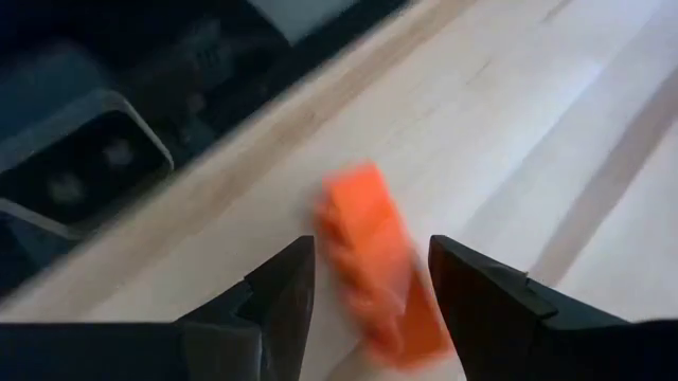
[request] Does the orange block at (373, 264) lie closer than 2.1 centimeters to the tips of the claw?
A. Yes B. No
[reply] A
